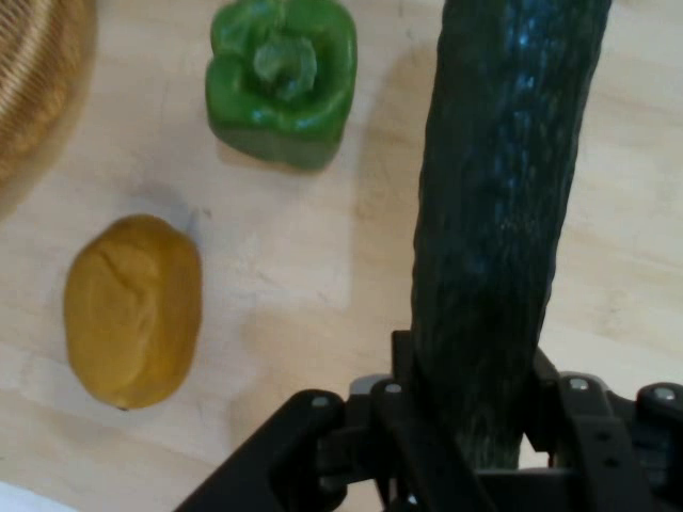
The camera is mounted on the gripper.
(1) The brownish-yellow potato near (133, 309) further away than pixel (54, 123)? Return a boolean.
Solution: false
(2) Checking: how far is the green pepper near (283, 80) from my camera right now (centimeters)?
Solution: The depth is 27.9cm.
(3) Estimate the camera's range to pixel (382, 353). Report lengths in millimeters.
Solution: 332mm from the camera.
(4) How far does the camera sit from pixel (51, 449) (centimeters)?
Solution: Pixel (51, 449) sits about 34.3cm away.
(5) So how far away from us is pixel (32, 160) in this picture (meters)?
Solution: Its depth is about 0.362m.
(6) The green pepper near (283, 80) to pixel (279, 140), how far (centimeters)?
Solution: About 2.6cm apart.
